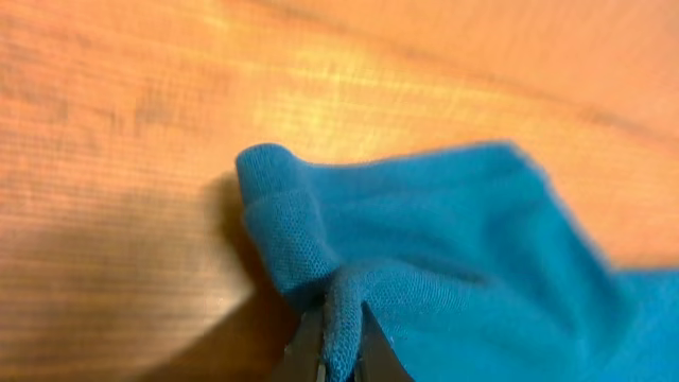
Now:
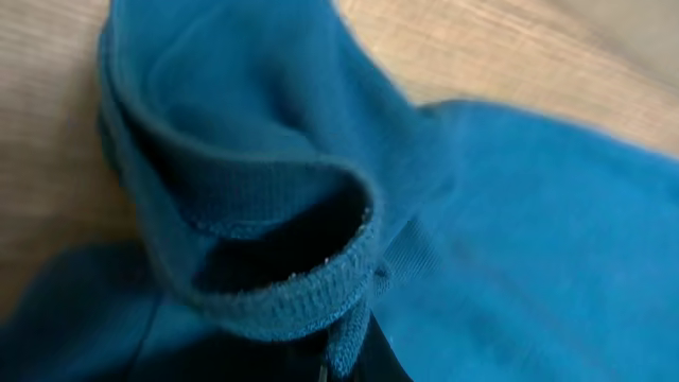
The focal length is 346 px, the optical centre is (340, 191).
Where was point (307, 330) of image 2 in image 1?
on the gripper
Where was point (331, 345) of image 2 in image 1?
on the gripper
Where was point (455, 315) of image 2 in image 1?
out of view
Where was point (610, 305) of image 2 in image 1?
out of view
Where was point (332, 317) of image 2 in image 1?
on the gripper
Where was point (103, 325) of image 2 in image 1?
out of view
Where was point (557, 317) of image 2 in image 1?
out of view
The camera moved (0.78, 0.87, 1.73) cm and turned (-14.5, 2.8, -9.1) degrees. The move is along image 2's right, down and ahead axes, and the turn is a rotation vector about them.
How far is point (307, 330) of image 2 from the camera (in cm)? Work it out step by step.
In image 1: it moves with the camera, so can't triangulate
Depth ≈ 7.7 cm
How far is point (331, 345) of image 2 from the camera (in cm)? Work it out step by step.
In image 1: it moves with the camera, so can't triangulate
Depth ≈ 6.8 cm
